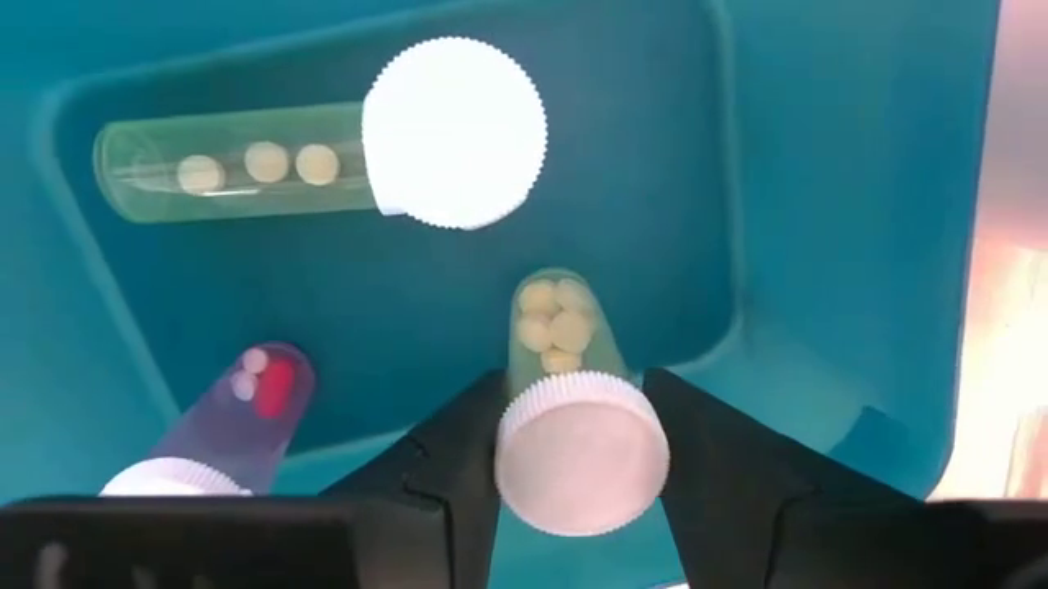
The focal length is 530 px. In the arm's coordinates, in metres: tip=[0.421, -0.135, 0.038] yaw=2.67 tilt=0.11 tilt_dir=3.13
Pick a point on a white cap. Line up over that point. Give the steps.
White cap: pixel (583, 447)
Spot straight below the gripper: (580, 388)
Offset right in the picture ≈ -0.005 m
Offset up in the picture ≈ 0.003 m
Picture right, in the arm's axes = (cos(yaw), sin(yaw)) = (cos(2.67), sin(2.67)) = (-0.891, 0.454)
Picture up, in the arm's axes = (-sin(yaw), cos(yaw)) = (-0.454, -0.891)
Move = offset right · picture right + offset up · picture up = -0.005 · (-0.891, 0.454) + 0.003 · (-0.454, -0.891) = (0.003, -0.005) m
Goal = tip + move = (0.421, -0.135) + (0.003, -0.005) = (0.424, -0.140) m
Length of the move = √(0.003² + (-0.005)²) = 0.006 m
Already lined up (within 0.02 m)? 0.006 < 0.02, so yes
